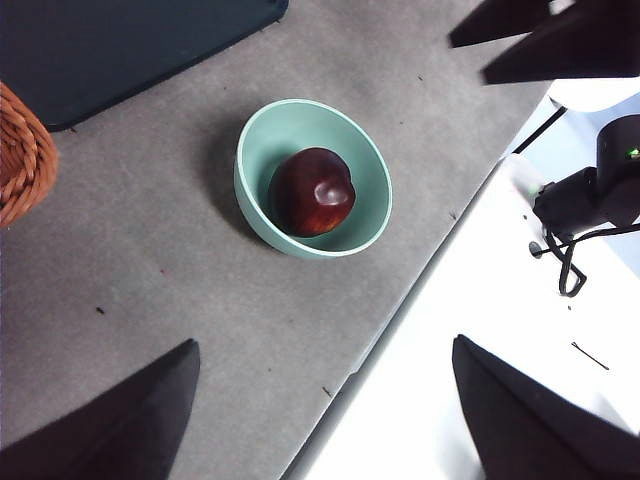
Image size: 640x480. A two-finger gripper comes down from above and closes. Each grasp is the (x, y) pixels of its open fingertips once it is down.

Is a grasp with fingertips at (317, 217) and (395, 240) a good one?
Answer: No

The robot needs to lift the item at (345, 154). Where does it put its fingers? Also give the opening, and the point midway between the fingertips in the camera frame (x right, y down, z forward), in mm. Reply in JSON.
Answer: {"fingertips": [[336, 221], [370, 255]], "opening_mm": 37, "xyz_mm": [20, -2, 344]}

